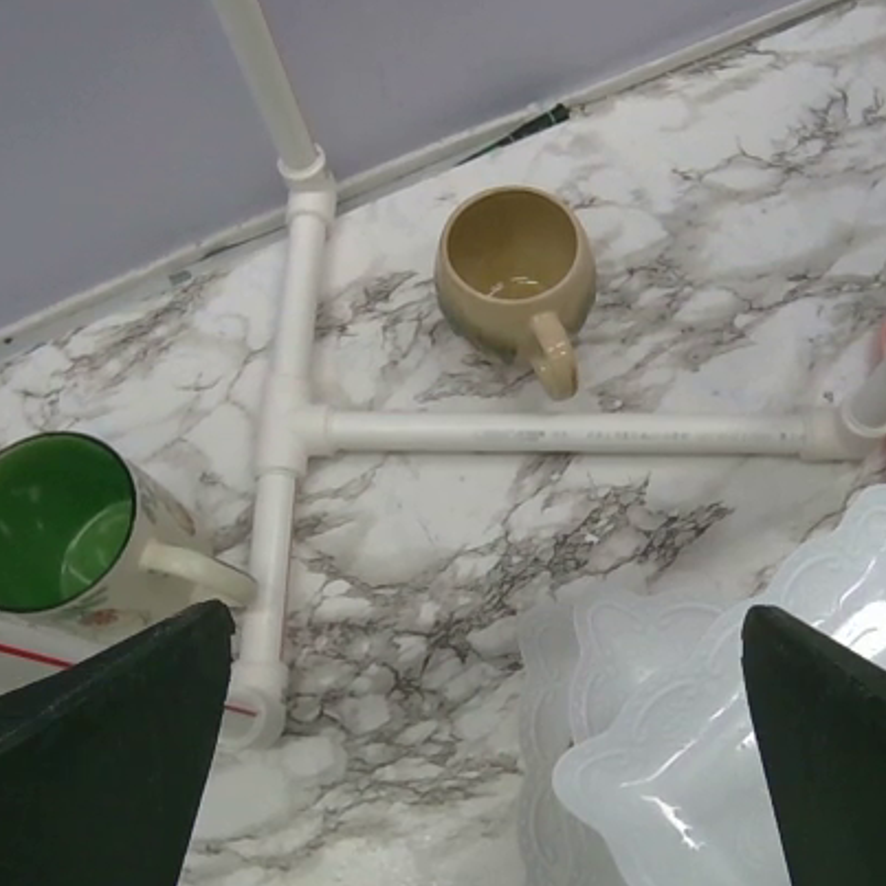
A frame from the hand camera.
Sliding the tan mug located at (513, 273) toward the green-lined mug located at (69, 537)? Push it left or right, as the camera sees it?
Answer: Left
Drawing a vertical line through the green-lined mug located at (69, 537), how many of the tan mug located at (513, 273) and the green-lined mug located at (69, 537) lie strictly to its left in the picture: none or one?
Answer: None
